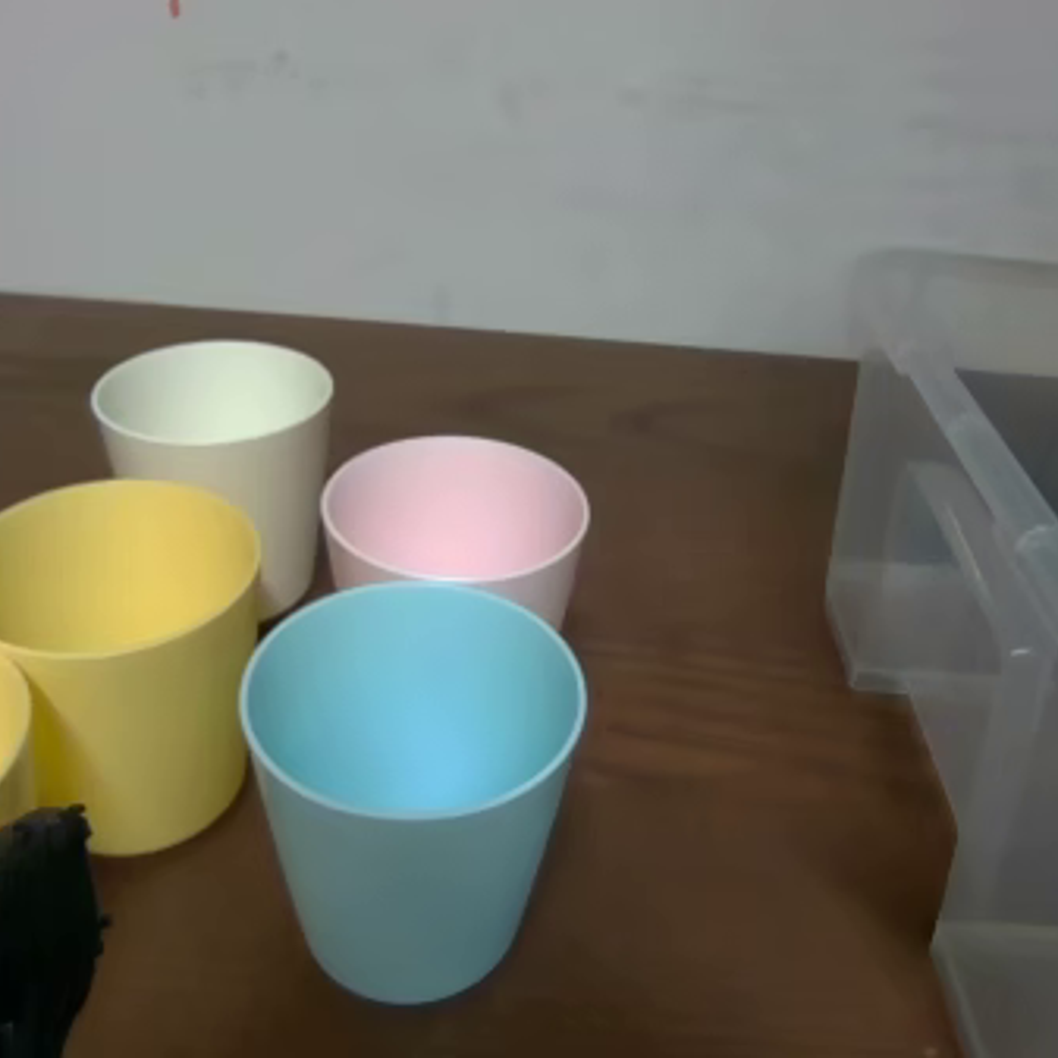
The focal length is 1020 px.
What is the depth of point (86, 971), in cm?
9.8
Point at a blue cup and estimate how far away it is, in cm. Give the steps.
Pixel: (412, 685)
Edge pixels: (331, 973), (449, 585)
Size in the image = sqrt((449 - 331)**2 + (973 - 585)**2) = 406 px
Physical size ~ 10.0 cm
Depth = focal length * physical size / size in the image = 1020 * 10.0 / 406 = 25.1 cm
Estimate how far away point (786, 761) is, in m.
0.335
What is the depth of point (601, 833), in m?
0.304
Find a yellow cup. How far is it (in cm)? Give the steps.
Pixel: (98, 582)
Edge pixels: (63, 489), (219, 812)
Size in the image = sqrt((219 - 63)**2 + (812 - 489)**2) = 359 px
Physical size ~ 10.6 cm
Depth = focal length * physical size / size in the image = 1020 * 10.6 / 359 = 30.1 cm
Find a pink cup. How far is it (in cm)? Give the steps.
Pixel: (453, 510)
Edge pixels: (325, 498), (578, 543)
Size in the image = sqrt((578 - 325)**2 + (543 - 498)**2) = 257 px
Physical size ~ 8.5 cm
Depth = focal length * physical size / size in the image = 1020 * 8.5 / 257 = 33.7 cm
